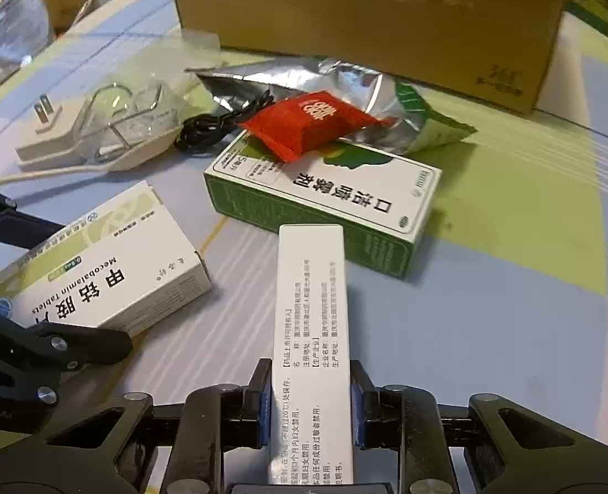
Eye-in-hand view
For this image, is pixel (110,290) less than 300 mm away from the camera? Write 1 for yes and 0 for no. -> 1
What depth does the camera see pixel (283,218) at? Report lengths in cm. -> Approximately 21.5 cm
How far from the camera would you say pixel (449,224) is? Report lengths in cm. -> Approximately 22.8 cm
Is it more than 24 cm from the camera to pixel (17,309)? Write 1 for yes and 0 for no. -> 0
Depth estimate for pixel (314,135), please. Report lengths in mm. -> Approximately 210 mm
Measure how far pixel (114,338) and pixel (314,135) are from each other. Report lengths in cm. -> Approximately 13.9 cm
